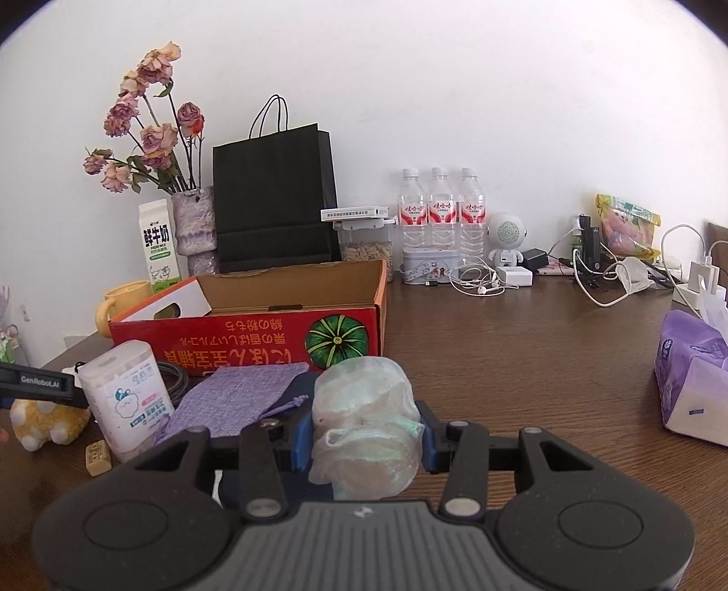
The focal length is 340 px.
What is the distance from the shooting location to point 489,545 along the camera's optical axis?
0.044 meters

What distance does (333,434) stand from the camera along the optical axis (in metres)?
0.107

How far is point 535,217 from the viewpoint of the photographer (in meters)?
0.668

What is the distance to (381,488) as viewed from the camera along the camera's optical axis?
0.104m

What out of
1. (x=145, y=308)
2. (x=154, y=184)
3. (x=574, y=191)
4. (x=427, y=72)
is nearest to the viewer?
(x=145, y=308)

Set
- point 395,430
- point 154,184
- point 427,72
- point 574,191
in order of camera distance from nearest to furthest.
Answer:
point 395,430
point 427,72
point 574,191
point 154,184

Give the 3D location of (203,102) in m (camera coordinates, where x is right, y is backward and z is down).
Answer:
(-0.411, -0.648, -0.577)

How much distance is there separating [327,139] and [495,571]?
718mm

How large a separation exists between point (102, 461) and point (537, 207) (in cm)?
84.6

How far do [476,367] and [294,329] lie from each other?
0.180m

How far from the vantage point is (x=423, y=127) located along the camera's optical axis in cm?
63.2

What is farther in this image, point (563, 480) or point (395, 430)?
point (395, 430)

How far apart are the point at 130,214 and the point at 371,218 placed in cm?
75.7

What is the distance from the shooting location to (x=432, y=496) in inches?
6.92

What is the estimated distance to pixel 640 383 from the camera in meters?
0.252

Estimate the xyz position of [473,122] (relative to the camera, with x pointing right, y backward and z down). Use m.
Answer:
(0.237, -0.612, -0.448)

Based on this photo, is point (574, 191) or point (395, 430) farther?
point (574, 191)

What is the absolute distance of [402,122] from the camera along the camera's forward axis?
2.076 feet

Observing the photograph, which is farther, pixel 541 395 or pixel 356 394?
pixel 541 395

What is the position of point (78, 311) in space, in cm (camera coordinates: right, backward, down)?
(-109.5, -94.9, -6.7)

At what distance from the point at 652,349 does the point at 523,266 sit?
0.394 meters

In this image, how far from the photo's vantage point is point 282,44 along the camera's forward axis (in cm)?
57.9

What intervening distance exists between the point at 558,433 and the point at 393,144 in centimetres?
65.3
